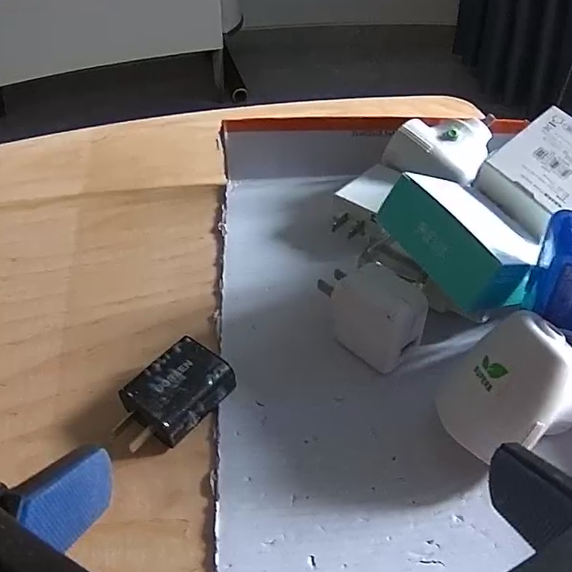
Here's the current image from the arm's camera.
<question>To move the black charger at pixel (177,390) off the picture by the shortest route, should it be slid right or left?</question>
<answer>left</answer>
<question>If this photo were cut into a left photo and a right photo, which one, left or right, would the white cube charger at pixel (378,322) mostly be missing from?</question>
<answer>left</answer>
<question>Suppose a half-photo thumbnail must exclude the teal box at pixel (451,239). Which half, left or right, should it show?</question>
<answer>left</answer>
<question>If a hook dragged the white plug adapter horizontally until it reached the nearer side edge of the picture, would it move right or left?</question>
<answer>right</answer>
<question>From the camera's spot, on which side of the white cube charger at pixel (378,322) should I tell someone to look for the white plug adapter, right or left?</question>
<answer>right</answer>
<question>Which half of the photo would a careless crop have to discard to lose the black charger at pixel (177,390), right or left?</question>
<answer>left</answer>
